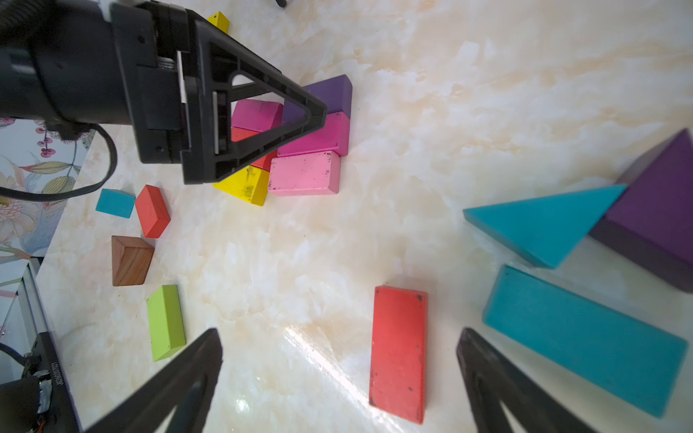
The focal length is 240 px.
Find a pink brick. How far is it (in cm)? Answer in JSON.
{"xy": [301, 175], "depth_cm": 19.1}
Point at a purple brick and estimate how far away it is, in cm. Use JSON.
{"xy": [333, 91], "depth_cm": 19.0}
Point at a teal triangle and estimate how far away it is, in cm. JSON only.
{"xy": [540, 227], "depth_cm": 10.5}
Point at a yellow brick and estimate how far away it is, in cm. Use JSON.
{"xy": [246, 184], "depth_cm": 21.8}
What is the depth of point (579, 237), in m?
0.10
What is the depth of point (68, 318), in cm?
36.9
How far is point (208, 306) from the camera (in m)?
0.23
